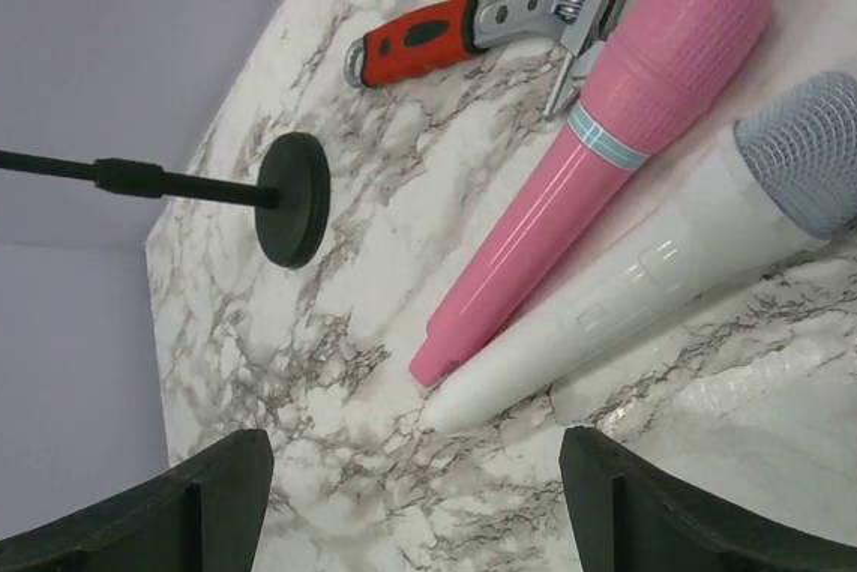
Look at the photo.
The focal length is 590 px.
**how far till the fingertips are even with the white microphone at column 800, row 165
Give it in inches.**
Roughly 3 inches.

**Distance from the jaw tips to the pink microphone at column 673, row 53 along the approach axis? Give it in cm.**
Roughly 13 centimeters.

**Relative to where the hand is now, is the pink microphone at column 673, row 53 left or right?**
Right.

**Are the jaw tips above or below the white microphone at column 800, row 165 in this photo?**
Below.

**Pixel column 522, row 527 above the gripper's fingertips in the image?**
No.

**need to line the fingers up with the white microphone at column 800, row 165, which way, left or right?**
Right.

